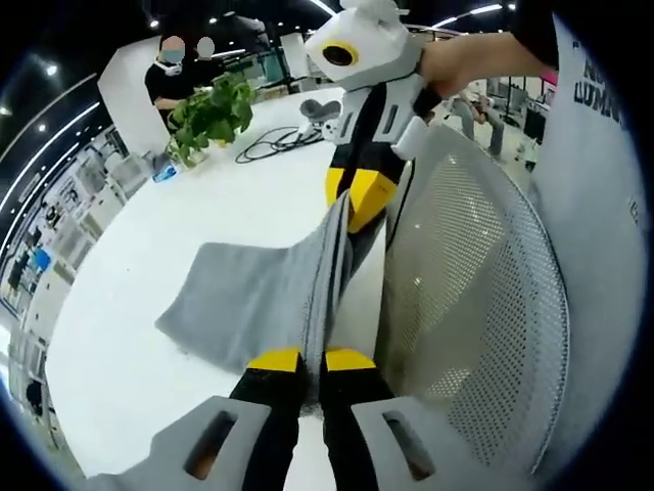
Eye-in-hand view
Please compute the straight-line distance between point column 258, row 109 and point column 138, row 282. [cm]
I get 136.1 cm.
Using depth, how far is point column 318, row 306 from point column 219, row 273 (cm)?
It comes to 25.5 cm.
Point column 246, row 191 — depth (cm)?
Depth: 49.5 cm.
